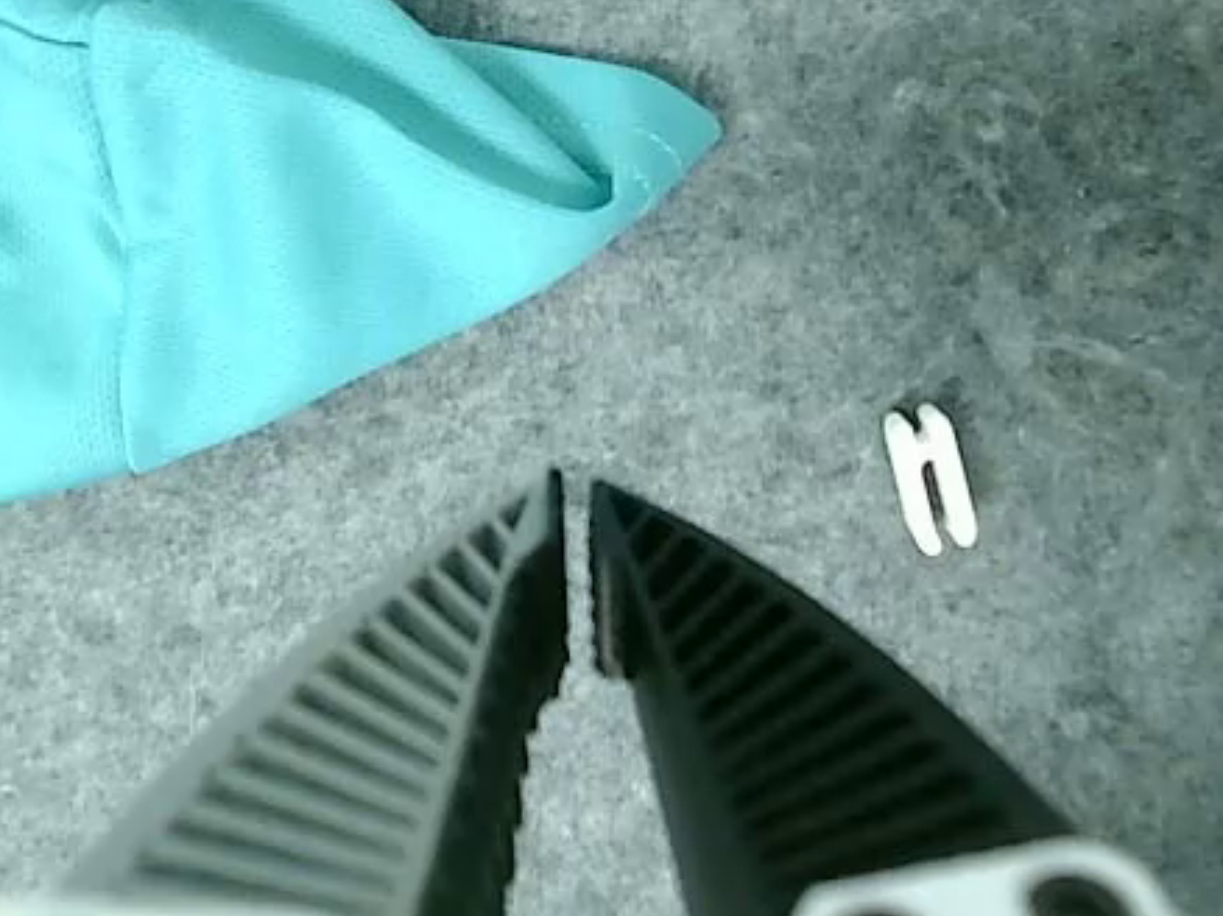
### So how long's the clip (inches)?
Approximately 0.8 in.

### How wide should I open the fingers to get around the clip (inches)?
Approximately 0.4 in.

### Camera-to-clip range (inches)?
Approximately 7.3 in.

